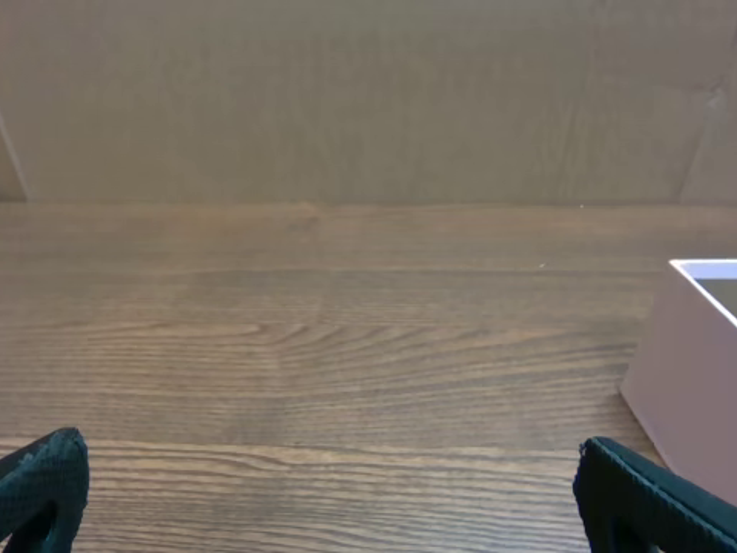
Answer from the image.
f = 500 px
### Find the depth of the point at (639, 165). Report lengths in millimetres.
598 millimeters

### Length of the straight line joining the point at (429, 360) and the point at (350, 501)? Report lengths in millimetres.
130 millimeters

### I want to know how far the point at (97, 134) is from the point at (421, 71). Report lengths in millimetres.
378 millimeters

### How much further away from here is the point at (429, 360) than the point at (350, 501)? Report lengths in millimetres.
102 millimeters

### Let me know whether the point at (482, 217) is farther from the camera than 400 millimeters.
Yes

